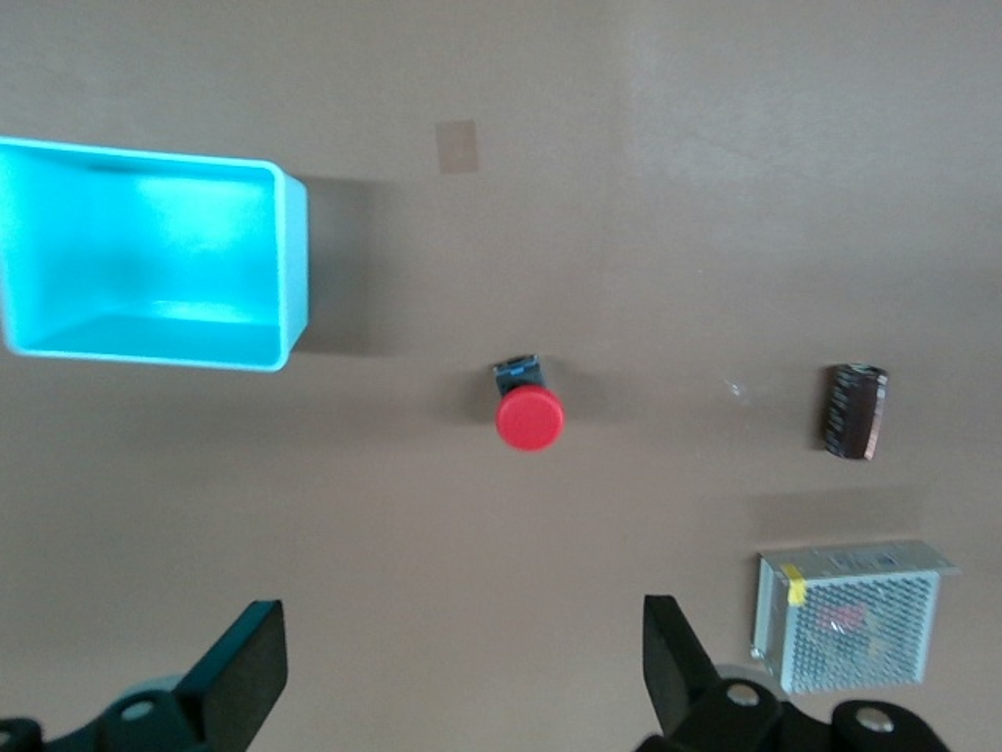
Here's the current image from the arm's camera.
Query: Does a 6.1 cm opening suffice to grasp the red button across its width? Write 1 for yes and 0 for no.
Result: 1
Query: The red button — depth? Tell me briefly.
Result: Somewhere near 33.8 cm.
